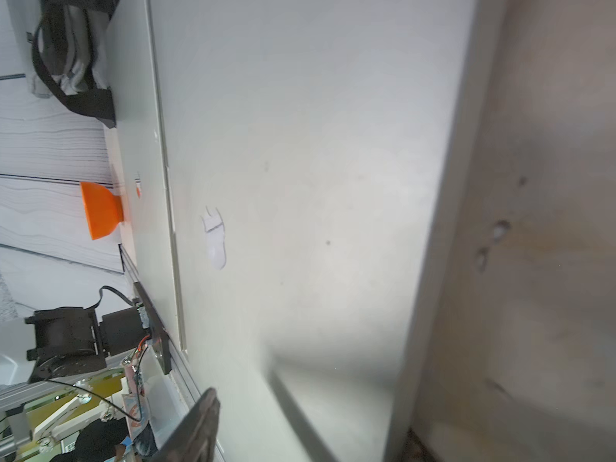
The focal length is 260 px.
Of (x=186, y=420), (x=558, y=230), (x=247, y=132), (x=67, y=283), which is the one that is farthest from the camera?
(x=67, y=283)

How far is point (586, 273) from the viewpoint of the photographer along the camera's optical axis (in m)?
0.048

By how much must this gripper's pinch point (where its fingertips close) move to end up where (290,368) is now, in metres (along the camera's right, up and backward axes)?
(-0.002, 0.004, -0.005)

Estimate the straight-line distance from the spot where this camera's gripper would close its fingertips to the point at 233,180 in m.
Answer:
0.078

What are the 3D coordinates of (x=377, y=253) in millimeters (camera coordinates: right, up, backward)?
(16, -5, -59)

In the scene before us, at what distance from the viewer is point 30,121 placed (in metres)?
0.458

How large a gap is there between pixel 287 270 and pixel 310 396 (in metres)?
0.045

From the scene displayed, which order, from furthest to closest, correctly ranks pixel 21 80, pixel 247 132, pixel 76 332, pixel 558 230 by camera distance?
1. pixel 21 80
2. pixel 76 332
3. pixel 247 132
4. pixel 558 230

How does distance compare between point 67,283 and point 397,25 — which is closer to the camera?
point 397,25

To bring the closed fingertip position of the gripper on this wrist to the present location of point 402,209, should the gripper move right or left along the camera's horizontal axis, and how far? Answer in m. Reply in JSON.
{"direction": "right", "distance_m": 0.024}

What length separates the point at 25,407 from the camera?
577 mm

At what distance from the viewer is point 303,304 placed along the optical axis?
83 millimetres

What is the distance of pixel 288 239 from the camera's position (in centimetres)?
8.3

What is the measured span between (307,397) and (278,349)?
0.019 m

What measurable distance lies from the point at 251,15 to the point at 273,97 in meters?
0.026

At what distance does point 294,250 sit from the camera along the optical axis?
0.266ft

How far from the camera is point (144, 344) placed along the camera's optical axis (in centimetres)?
40.0

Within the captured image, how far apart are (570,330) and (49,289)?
0.815 meters

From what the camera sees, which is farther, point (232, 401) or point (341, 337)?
point (232, 401)

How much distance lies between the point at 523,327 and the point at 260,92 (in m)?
0.088

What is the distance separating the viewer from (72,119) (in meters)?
0.493

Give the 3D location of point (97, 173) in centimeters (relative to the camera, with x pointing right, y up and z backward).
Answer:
(-46.0, 11.7, -54.2)

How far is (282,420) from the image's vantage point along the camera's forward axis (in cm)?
11.2

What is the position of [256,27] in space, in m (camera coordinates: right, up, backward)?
(-0.016, 0.058, -0.081)

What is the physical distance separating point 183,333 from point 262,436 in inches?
5.56

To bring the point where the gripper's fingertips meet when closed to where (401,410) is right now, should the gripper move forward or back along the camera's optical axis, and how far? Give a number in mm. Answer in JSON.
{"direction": "back", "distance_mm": 23}

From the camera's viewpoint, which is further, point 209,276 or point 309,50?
point 209,276
